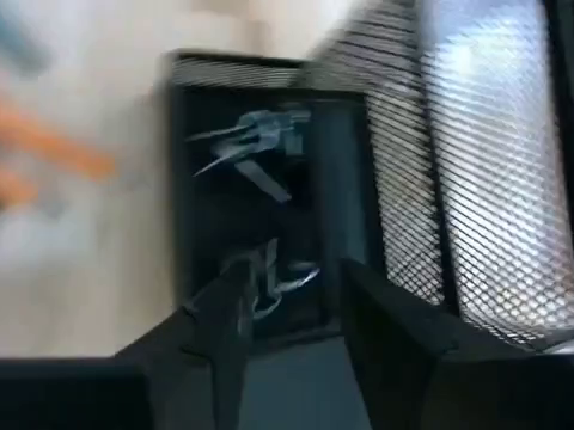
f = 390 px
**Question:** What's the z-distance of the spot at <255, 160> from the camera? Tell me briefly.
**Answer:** The camera is 0.179 m from the spot at <255, 160>.

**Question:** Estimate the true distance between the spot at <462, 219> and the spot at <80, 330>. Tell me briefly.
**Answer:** Roughly 0.205 m in a straight line.

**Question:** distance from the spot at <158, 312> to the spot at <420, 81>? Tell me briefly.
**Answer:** ~0.186 m

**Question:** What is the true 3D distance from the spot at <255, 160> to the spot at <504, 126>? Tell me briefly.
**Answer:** Approximately 0.170 m.

